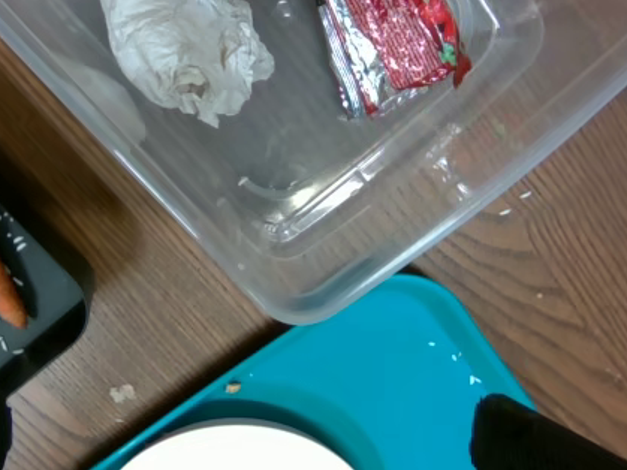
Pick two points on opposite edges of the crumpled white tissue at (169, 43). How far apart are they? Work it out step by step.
Real size ~ 6.4 cm
Opposite edges: (120, 66), (249, 7)
Size in pixels = sqrt((249 - 120)**2 + (66 - 7)**2) = 142 px
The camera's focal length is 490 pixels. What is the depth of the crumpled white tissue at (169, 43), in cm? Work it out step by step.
Depth = focal length * real size / size in pixels = 490 * 6.4 / 142 = 22.1 cm
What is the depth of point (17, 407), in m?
0.30
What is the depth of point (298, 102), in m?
0.25
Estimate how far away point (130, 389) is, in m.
0.30
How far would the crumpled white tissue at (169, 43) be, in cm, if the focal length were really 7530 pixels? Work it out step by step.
Depth = focal length * real size / size in pixels = 7530 * 6.4 / 142 = 339.4 cm
